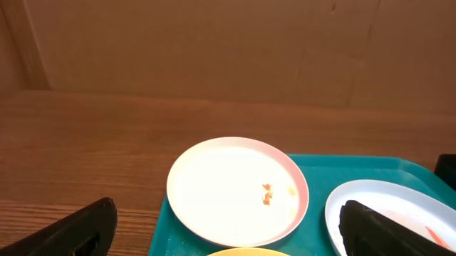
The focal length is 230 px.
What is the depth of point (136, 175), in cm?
35.3
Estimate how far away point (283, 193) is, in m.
0.319
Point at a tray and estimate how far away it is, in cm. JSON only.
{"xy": [328, 171], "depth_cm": 38.4}
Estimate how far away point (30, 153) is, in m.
0.385
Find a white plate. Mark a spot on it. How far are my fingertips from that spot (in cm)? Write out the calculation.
Where the fingertips would meet: at (226, 210), depth ≈ 9.5 cm
White plate: at (224, 173), depth ≈ 34.8 cm
Ahead = object depth - fingertip depth = 34.8 - 9.5 = 25.3 cm
Right of the fingertips ≈ -0.7 cm
Down from the fingertips ≈ 3.3 cm
Distance = sqrt(ahead^2 + right^2 + down^2) = sqrt(25.3^2 + (-0.7)^2 + 3.3^2) = 25.5 cm
